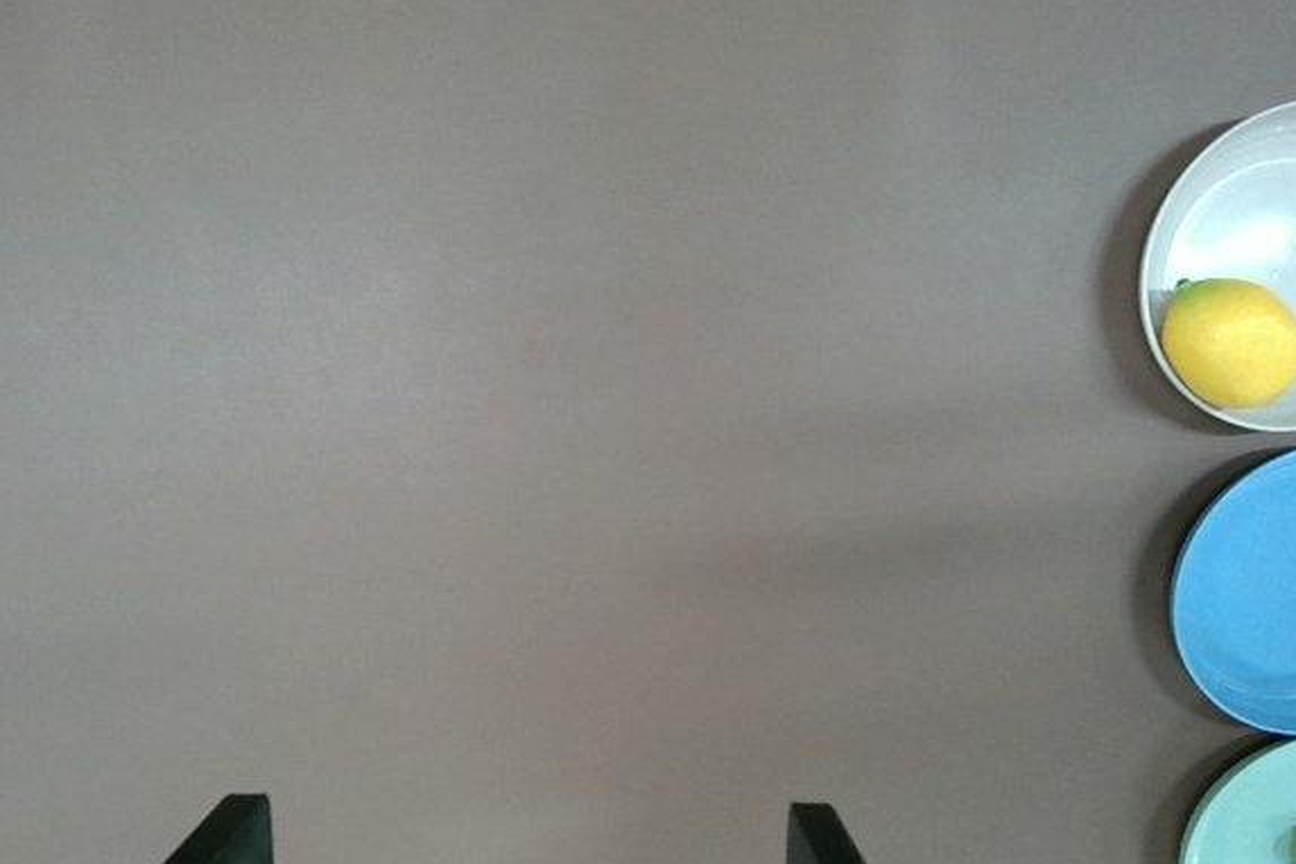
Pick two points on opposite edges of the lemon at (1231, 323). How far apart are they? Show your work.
Actual span ~ 7.8 cm
Endpoints: (1231, 279), (1231, 405)
Span in pixels = 405 - 279 = 126 px
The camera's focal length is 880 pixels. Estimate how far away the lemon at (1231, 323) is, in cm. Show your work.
Depth = focal length * actual span / span in pixels = 880 * 7.8 / 126 = 54.5 cm
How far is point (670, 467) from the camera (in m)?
0.57
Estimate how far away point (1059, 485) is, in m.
0.58
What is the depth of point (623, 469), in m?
0.57
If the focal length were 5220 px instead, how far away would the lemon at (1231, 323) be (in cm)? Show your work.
Depth = focal length * actual span / span in pixels = 5220 * 7.8 / 126 = 323.1 cm
